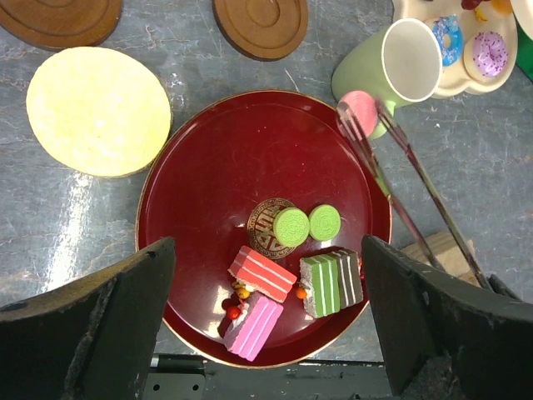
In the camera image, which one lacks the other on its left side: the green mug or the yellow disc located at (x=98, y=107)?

the yellow disc

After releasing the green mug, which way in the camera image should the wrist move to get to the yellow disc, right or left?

left

